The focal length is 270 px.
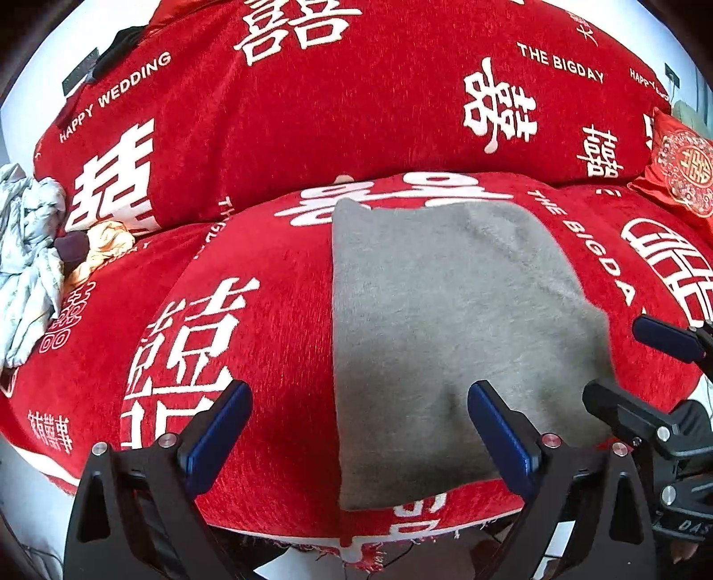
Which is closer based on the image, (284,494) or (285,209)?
(284,494)

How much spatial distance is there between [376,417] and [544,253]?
0.602ft

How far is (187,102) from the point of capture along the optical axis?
0.372 m

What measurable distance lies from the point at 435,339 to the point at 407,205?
274 millimetres

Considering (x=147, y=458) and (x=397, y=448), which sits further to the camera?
(x=397, y=448)

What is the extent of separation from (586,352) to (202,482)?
212 mm

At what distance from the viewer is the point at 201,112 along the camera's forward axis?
38.5 cm

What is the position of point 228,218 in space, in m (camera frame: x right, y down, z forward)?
(-0.280, -0.184, 0.521)

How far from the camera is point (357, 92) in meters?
0.380

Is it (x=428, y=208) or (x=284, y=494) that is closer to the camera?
(x=284, y=494)

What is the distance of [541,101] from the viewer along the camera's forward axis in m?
0.375

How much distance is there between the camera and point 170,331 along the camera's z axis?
0.855ft

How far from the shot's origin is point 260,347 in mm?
224

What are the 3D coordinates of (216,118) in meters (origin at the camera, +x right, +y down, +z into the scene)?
(-0.272, -0.355, 0.384)

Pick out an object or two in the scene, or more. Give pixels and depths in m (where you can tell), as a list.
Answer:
- folded grey garment [450,321]: 0.163 m
- red embroidered cushion [679,164]
- red sofa cover [250,321]: 0.245 m

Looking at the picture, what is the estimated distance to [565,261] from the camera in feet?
0.569

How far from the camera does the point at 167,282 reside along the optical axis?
37.3cm

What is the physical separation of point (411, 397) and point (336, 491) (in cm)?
9.7
